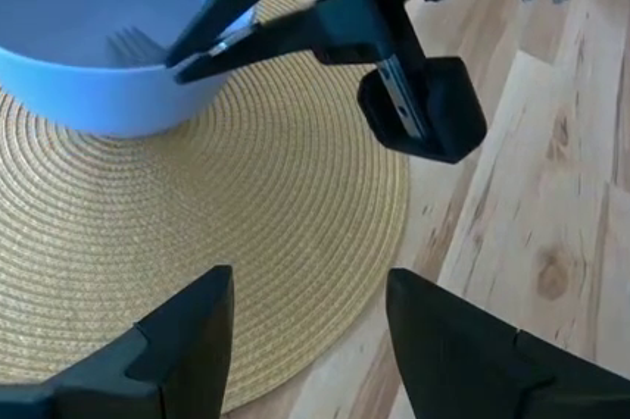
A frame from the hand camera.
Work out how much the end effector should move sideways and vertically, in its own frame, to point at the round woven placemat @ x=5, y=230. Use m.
0.157 left, 0.042 down
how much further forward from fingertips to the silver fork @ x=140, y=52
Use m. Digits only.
0.207
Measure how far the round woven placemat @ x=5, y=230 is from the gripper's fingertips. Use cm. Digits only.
21.4
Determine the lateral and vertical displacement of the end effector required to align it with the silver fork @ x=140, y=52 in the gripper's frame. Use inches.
3.7 left, 1.9 up
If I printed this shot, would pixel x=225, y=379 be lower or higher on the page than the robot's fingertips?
lower
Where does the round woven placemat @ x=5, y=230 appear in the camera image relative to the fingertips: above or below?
above
